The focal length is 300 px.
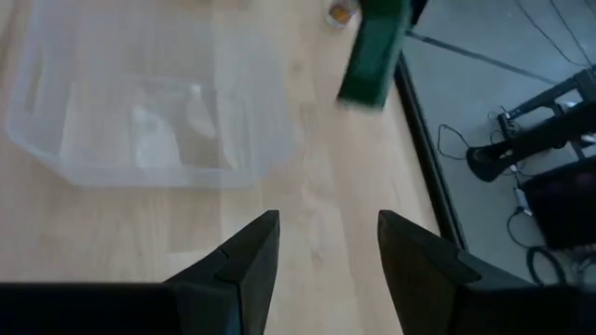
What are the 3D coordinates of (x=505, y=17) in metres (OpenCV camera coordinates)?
(2.186, -1.595, 3.200)

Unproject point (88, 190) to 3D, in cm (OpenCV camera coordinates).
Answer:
(-18.2, 2.0, 26.1)

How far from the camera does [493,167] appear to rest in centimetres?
189.9

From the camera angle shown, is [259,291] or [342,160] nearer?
[259,291]

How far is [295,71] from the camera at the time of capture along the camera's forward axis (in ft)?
1.391

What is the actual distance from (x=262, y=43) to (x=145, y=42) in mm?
147

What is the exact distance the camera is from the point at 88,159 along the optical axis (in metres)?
0.269

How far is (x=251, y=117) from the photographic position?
1.188ft

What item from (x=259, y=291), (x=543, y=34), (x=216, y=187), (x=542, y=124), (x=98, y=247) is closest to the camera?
(x=259, y=291)

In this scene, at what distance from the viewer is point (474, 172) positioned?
1.927 meters

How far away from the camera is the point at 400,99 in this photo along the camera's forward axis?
50.0 cm

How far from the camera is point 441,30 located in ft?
8.228

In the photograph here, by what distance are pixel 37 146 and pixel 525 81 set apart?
3.554m

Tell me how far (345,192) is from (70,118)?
0.295 m

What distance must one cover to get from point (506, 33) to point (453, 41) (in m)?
1.003

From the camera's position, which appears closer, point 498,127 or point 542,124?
point 542,124

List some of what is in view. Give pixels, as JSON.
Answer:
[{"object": "clear tray", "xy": [141, 122]}]

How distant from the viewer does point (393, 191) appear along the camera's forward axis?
41.1 cm
